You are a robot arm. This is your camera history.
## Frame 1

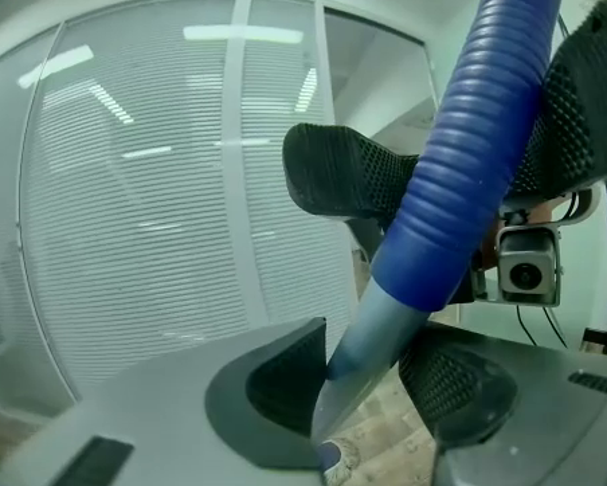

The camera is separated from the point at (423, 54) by 1050 mm.
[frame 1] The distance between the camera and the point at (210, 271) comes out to 892 mm.
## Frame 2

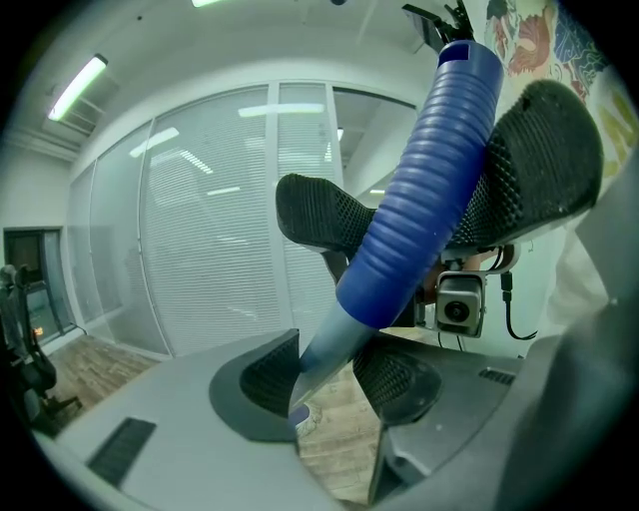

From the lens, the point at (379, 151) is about 2623 mm away.
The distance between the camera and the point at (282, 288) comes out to 1044 mm.
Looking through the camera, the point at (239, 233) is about 965 mm away.
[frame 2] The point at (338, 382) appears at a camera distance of 935 mm.
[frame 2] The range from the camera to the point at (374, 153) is 2804 mm.
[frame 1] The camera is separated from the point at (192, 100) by 795 mm.
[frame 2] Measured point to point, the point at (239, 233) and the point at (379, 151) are 3119 mm apart.
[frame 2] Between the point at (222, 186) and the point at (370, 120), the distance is 3442 mm.
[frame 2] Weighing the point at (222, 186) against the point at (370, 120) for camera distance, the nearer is the point at (222, 186).
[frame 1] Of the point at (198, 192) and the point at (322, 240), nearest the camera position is the point at (198, 192).
